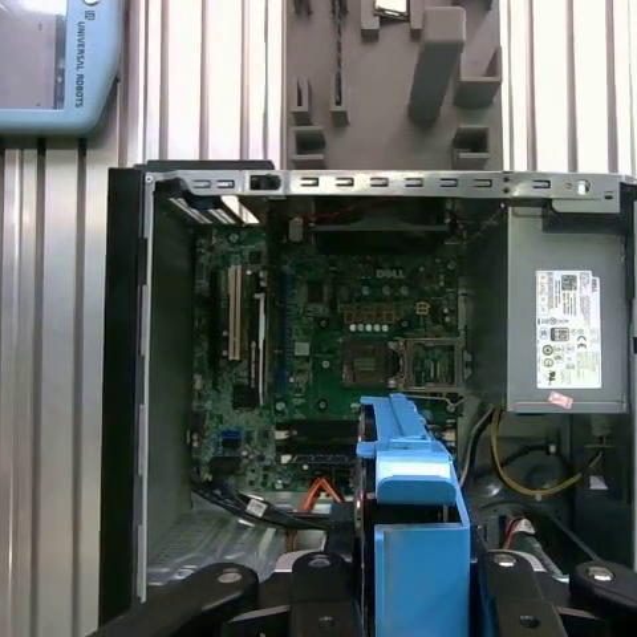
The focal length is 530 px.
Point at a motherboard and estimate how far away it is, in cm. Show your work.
Pixel: (305, 331)
Edges: (195, 352), (467, 361)
Size in the image = √((467 − 195)² + (361 − 352)²) = 272 px
Real size ≈ 24.6 cm
Distance from the camera = focal length × real size / size in the image = 530 × 24.6 / 272 = 47.9 cm
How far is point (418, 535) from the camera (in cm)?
11.4
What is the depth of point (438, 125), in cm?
50.4
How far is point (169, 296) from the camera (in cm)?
41.3
